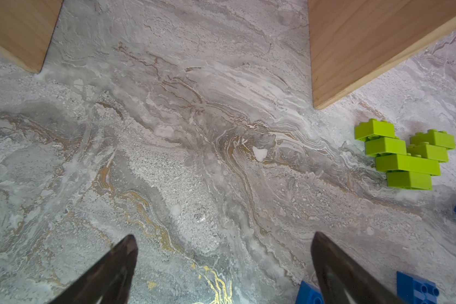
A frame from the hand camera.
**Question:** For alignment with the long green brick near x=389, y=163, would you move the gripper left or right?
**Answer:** Right.

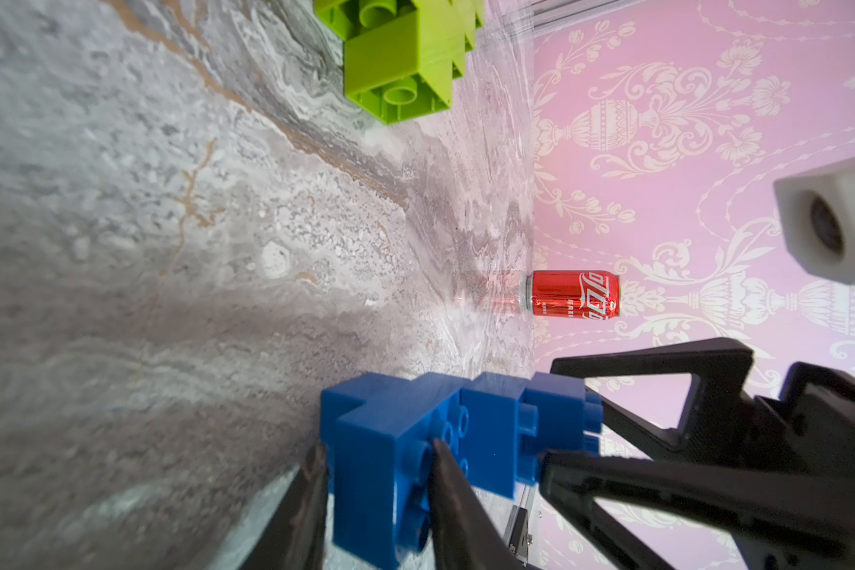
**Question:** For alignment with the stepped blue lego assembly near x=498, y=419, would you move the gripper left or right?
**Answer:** Right.

